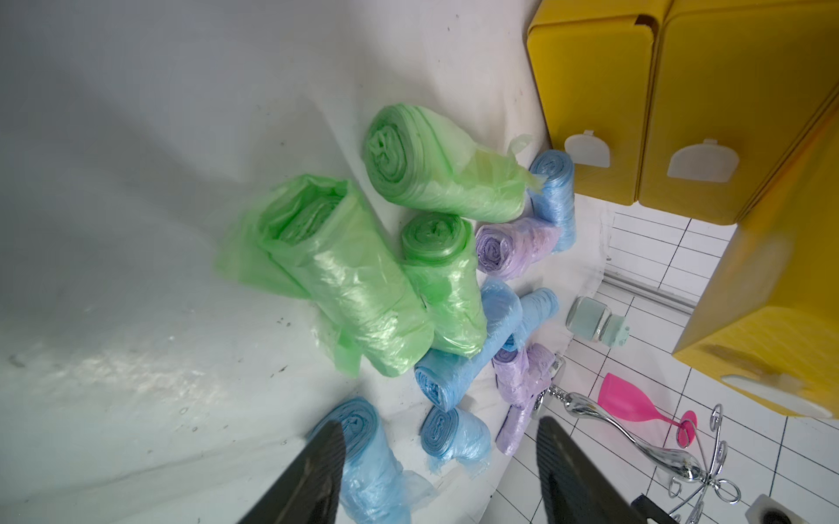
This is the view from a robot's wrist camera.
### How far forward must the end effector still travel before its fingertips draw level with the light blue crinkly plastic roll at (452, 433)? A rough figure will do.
10 centimetres

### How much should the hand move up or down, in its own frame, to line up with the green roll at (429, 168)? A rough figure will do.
up: 7 centimetres

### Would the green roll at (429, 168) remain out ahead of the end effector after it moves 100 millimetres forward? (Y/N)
N

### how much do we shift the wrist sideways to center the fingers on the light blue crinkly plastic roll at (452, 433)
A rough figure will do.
right: 2 centimetres

